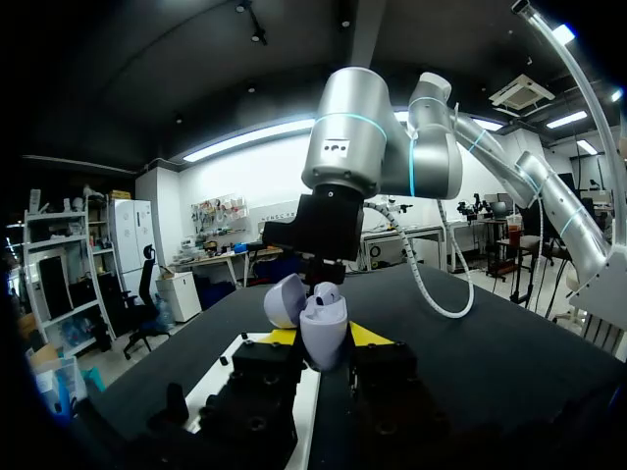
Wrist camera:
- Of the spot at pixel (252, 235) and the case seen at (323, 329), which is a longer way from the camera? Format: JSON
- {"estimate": "spot at pixel (252, 235)"}
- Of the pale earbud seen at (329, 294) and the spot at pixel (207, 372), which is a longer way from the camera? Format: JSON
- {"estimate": "spot at pixel (207, 372)"}
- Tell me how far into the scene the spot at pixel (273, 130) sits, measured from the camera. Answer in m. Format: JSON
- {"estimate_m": 2.751}
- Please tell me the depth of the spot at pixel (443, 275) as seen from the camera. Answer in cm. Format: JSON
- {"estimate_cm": 48.4}
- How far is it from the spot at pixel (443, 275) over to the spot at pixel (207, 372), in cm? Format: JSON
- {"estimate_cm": 58.2}
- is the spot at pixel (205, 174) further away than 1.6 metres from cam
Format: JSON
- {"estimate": true}
